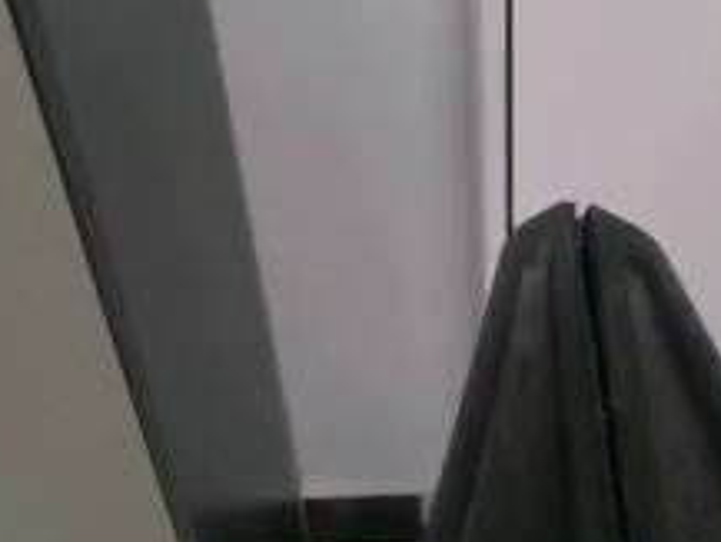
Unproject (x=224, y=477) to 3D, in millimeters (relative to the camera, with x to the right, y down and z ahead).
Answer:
(-87, 132, 700)

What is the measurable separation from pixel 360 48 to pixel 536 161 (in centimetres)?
29.3

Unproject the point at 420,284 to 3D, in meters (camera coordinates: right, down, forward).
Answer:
(0.046, 0.011, 0.846)

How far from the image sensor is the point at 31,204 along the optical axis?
47.7 centimetres

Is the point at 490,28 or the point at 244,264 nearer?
the point at 490,28

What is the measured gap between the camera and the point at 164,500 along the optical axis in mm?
602

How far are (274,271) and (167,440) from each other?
27.9cm

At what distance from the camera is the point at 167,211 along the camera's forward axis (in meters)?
0.59

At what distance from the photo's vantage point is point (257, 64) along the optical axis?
0.73 meters

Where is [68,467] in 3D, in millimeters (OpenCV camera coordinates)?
(-154, 104, 588)

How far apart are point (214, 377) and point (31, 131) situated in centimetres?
26.7

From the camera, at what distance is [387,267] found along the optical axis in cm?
83.8

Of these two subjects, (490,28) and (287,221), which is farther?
(287,221)

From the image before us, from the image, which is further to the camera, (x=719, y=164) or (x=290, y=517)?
(x=290, y=517)

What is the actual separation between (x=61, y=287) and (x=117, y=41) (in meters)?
0.12

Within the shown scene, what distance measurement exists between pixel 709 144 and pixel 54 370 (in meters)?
0.33

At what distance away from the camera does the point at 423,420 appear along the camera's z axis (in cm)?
94.4

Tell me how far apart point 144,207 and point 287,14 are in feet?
0.71

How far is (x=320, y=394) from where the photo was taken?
93.1cm

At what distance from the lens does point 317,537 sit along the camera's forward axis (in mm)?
1050

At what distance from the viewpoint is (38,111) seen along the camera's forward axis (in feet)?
1.47
